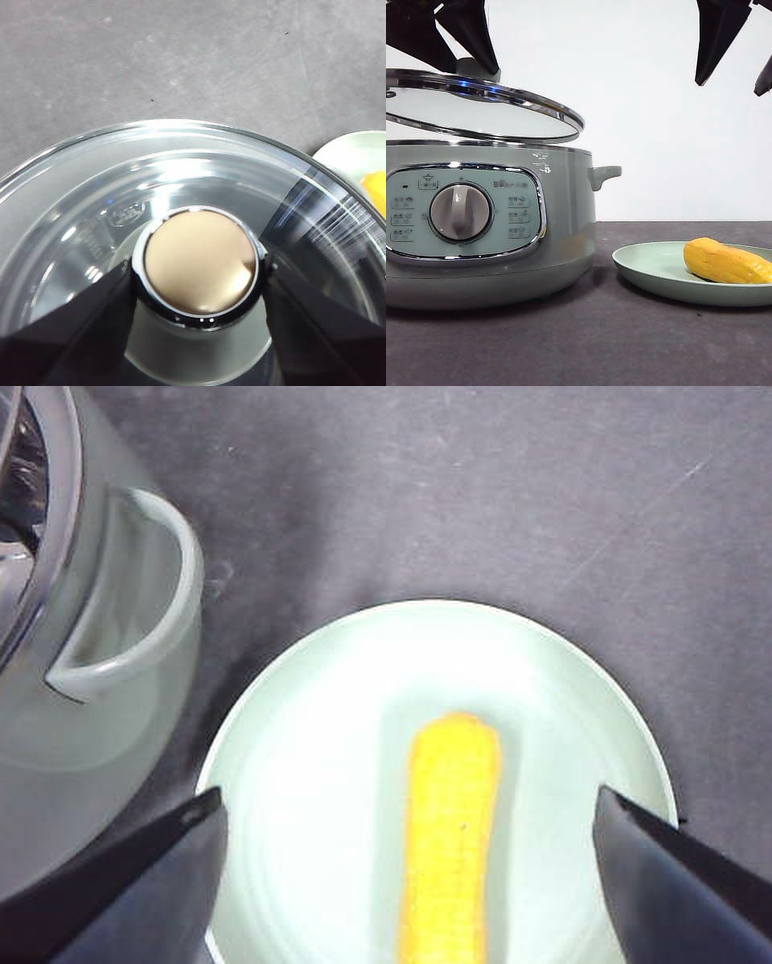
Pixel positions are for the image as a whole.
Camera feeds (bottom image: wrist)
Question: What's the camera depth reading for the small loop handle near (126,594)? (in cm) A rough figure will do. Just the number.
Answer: 25

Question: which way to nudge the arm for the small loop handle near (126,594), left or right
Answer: left

